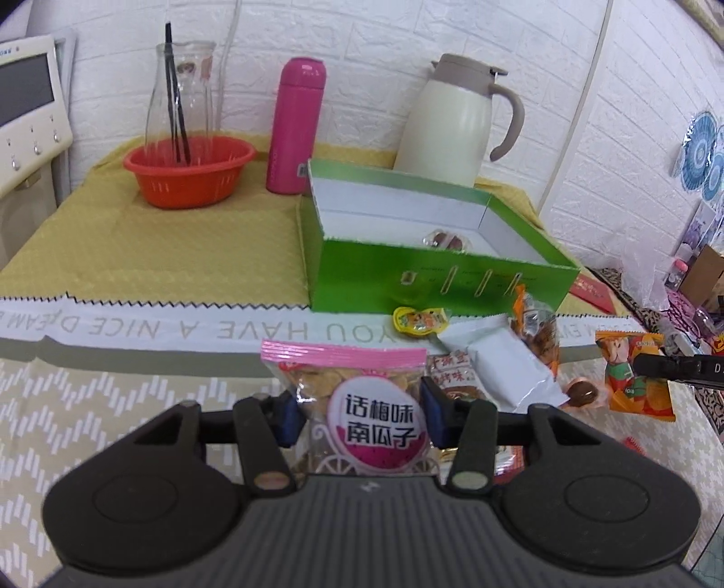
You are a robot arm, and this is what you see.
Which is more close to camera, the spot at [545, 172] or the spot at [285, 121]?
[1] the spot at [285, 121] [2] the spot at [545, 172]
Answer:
1
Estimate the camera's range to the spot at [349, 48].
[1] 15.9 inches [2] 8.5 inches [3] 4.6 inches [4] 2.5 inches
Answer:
1
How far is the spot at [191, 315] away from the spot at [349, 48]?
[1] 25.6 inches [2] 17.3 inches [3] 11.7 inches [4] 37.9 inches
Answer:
2
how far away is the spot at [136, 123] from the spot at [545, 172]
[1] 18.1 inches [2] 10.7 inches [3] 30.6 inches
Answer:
3
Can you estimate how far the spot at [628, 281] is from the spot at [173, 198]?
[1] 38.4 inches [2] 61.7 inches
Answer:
1
